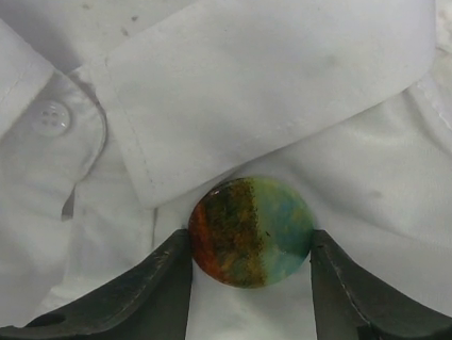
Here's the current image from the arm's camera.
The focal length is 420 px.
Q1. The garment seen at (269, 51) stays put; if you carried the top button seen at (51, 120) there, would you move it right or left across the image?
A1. right

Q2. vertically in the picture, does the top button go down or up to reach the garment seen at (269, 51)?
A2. up

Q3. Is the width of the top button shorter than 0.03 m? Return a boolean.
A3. true

